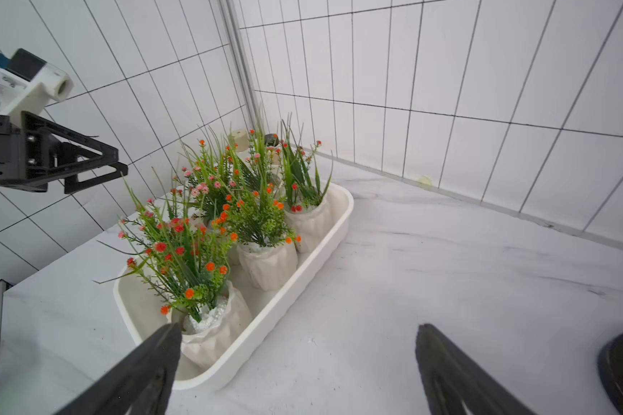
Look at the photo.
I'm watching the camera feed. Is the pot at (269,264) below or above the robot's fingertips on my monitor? Above
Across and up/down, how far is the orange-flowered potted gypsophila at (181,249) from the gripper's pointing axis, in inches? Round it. Left: 5 in, down: 3 in
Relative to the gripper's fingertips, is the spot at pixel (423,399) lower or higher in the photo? Lower
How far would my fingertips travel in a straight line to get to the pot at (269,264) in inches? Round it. Approx. 10 in
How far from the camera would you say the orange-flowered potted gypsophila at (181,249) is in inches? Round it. Approx. 10 in
